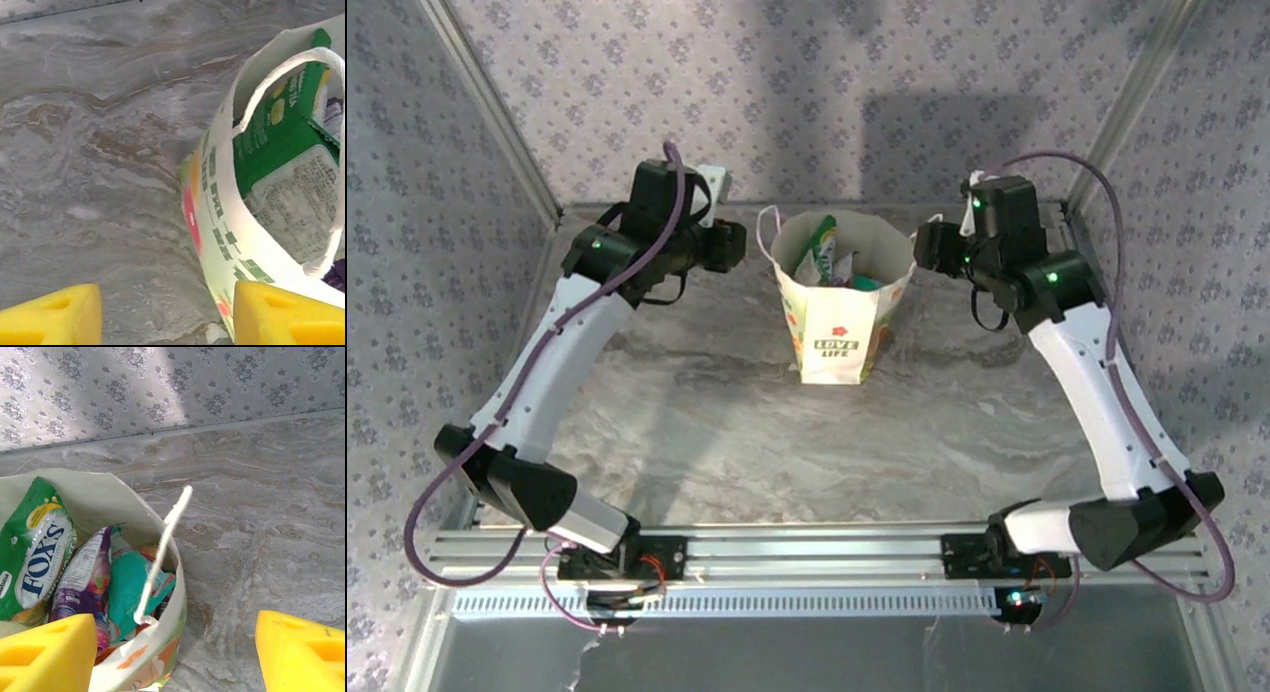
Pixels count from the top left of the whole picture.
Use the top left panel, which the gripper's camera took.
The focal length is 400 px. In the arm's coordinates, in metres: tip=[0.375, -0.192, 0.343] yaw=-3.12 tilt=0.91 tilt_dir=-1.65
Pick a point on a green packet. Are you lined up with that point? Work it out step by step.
Green packet: pixel (291, 162)
Going straight down, the gripper lands at: (122, 339)
Gap right in the image ≈ 0.087 m
Gap up in the image ≈ 0.088 m
Image right, in the arm's axes = (cos(yaw), sin(yaw)) = (cos(-3.12), sin(-3.12)) = (-1.000, -0.022)
Image up, in the arm's axes = (-sin(yaw), cos(yaw)) = (0.022, -1.000)
Move = gap right × image right + gap up × image up = 0.087 × (-1.000, -0.022) + 0.088 × (0.022, -1.000) = (-0.085, -0.090) m
Target = tip + move = (0.375, -0.192) + (-0.085, -0.090) = (0.290, -0.282) m
Distance to move = √((-0.085)² + (-0.090)²) = 0.124 m
Lined up (within 0.02 m)? 0.124 ≥ 0.02, so no
